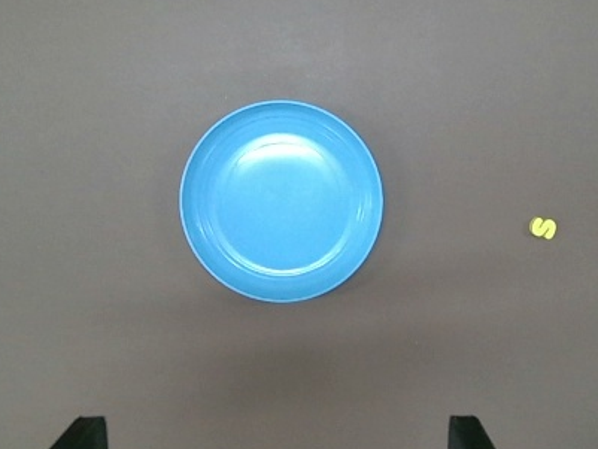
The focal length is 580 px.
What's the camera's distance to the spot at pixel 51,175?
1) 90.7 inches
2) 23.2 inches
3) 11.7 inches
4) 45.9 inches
2
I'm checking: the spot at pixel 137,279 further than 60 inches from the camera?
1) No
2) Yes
1
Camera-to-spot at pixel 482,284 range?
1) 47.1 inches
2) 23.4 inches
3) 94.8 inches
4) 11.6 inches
2
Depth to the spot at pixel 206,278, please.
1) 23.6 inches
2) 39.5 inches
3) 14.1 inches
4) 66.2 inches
1
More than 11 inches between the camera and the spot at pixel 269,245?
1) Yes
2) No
1
